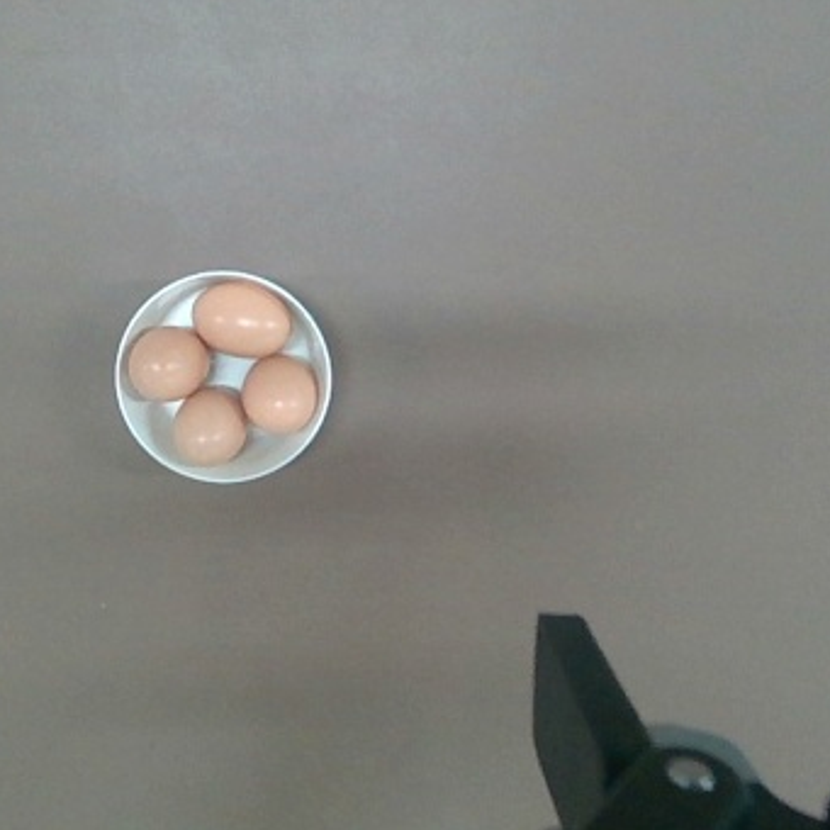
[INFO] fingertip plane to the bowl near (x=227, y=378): 38.9 centimetres
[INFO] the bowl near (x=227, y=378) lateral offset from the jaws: left 4.6 centimetres
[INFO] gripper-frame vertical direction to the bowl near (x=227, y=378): down
